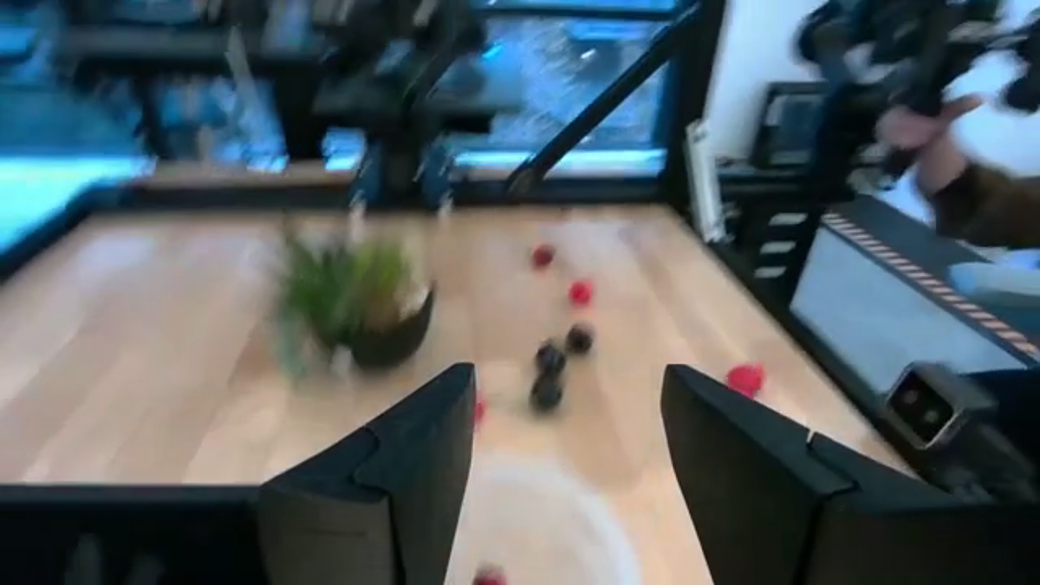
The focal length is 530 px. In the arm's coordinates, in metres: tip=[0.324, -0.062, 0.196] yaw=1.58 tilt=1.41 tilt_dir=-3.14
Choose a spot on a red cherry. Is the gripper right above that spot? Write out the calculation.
Red cherry: pixel (749, 374)
Where the gripper would land: below the image
Gap right in the image ≈ 0.168 m
Gap up in the image ≈ 0.236 m
Image right, in the arm's axes = (cos(yaw), sin(yaw)) = (cos(1.58), sin(1.58)) = (-0.009, 1.000)
Image up, in the arm's axes = (-sin(yaw), cos(yaw)) = (-1.000, -0.009)
Move = gap right × image right + gap up × image up = 0.168 × (-0.009, 1.000) + 0.236 × (-1.000, -0.009) = (-0.238, 0.166) m
Goal = tip + move = (0.324, -0.062) + (-0.238, 0.166) = (0.086, 0.104) m
Distance to move = √((-0.238)² + 0.166²) = 0.290 m
Lined up (within 0.02 m)? 0.290 ≥ 0.02, so no
